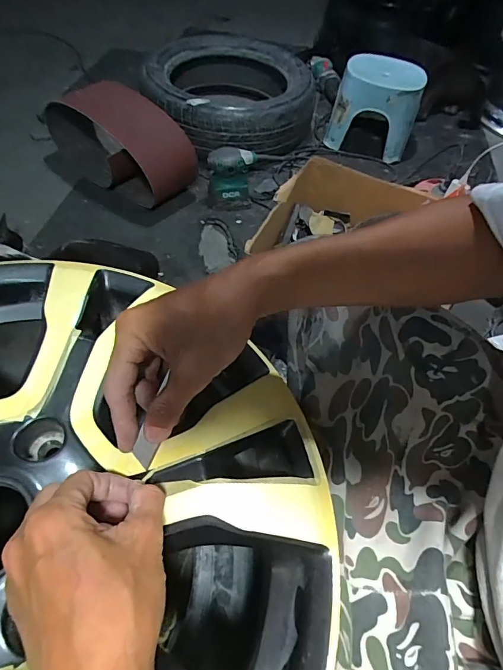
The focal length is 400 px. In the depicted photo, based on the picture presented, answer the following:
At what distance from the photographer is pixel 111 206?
3.412 feet

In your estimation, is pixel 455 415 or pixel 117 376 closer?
pixel 117 376

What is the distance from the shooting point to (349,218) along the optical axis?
0.959 m

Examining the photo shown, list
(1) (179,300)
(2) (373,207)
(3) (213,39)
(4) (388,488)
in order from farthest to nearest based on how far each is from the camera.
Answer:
(3) (213,39)
(2) (373,207)
(4) (388,488)
(1) (179,300)

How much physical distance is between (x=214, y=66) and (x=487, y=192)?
1.450 meters

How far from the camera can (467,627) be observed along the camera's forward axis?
319 mm

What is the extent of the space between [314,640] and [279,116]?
1166 millimetres

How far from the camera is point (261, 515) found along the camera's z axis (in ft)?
0.918

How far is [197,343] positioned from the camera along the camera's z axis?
0.257m

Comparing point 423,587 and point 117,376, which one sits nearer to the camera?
point 117,376

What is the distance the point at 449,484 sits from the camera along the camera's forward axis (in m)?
0.366

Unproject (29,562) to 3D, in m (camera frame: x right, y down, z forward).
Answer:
(-0.112, 0.114, 0.199)

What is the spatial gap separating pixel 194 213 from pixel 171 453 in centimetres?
85.4

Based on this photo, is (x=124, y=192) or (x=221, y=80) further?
(x=221, y=80)

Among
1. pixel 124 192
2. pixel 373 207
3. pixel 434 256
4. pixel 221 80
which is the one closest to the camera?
pixel 434 256

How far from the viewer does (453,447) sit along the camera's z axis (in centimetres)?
35.8

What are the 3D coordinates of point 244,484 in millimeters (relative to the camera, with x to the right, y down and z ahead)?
(-5, 109, 289)

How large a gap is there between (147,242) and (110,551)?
0.883 meters

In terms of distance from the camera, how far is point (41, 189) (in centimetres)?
100.9

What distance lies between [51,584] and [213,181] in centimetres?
101.5

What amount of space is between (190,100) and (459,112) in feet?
3.336

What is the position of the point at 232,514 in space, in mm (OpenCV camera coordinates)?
(-13, 125, 275)

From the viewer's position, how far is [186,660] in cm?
42.8
